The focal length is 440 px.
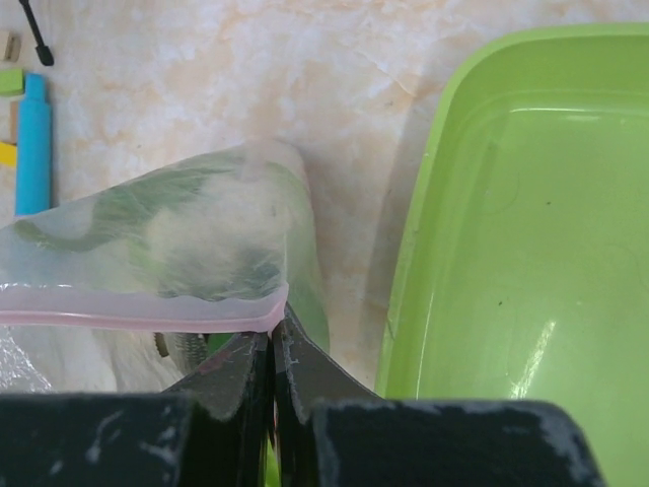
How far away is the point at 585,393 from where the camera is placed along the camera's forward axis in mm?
365

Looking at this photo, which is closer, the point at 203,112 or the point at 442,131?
the point at 442,131

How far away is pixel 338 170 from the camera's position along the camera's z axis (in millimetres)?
412

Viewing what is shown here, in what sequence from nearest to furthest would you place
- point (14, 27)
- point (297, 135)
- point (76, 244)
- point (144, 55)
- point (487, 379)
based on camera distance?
point (76, 244) < point (487, 379) < point (297, 135) < point (144, 55) < point (14, 27)

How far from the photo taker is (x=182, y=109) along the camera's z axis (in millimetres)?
446

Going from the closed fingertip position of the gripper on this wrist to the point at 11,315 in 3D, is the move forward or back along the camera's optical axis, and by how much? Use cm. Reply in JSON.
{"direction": "back", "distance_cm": 3.4}

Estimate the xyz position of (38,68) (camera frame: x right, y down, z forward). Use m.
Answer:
(-0.339, -0.207, 0.486)

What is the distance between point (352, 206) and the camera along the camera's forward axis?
40.8cm

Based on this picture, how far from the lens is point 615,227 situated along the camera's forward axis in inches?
14.38

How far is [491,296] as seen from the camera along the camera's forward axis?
1.249 feet

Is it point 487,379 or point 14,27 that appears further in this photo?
point 14,27

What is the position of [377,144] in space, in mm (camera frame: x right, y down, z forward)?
(47, -90, 405)

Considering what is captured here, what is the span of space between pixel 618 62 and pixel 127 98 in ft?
1.452

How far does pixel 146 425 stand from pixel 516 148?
0.401 meters

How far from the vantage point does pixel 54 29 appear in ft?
1.588

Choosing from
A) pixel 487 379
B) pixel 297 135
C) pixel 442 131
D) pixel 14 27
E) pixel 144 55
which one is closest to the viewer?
pixel 442 131

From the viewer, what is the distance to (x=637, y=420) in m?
0.357

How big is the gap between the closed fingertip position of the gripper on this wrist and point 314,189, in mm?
276

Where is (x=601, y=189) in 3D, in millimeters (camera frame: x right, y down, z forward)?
(220, -43, 368)

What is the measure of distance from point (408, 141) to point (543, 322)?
18.8 cm

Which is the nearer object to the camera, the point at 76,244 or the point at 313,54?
the point at 76,244

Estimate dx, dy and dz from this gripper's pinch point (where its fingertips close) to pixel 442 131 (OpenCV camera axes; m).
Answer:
(0.100, -0.100, 0.170)

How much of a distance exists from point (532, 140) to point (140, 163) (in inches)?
14.83

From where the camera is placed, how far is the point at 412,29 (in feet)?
1.324

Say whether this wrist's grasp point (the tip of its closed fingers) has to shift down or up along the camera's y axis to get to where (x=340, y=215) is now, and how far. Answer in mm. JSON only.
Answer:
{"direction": "up", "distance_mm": 47}

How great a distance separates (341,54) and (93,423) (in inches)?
16.97

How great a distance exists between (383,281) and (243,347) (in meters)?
0.310
